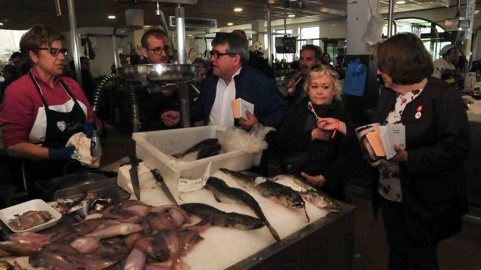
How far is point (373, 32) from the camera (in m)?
4.53
